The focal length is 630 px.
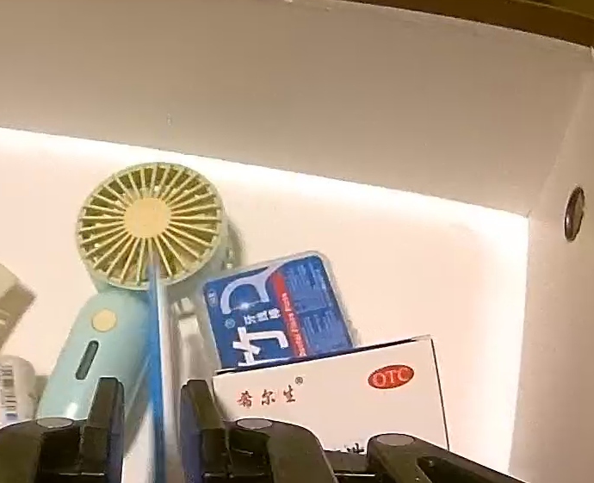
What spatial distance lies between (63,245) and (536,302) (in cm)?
21.4

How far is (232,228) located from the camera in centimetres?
29.4

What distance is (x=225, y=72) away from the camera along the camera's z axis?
0.264 meters

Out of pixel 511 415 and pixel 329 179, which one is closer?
pixel 511 415

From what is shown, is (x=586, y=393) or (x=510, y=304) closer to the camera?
(x=586, y=393)

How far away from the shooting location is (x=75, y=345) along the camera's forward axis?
227 mm

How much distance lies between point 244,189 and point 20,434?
0.746 ft

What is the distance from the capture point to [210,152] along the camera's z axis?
0.311 meters

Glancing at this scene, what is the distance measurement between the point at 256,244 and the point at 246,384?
0.123 m

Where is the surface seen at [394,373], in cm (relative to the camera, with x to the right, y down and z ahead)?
(2.8, 3.6, 17.7)

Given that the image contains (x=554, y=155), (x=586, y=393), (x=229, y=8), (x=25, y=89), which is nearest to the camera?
(x=586, y=393)

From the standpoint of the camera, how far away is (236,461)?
9.7 centimetres

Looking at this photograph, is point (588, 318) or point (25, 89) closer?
point (588, 318)

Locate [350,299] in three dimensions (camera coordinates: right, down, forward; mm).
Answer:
(23, 24, 276)

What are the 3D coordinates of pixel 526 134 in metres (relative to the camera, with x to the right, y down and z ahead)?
(0.097, -0.043, 0.254)

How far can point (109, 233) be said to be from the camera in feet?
0.826

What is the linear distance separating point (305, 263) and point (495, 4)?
121mm

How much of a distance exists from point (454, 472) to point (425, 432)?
90 millimetres

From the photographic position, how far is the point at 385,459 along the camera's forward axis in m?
0.090

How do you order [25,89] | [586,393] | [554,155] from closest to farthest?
[586,393] < [554,155] < [25,89]

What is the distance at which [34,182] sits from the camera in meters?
0.310

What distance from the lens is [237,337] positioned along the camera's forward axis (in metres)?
0.229

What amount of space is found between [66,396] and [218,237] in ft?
0.278
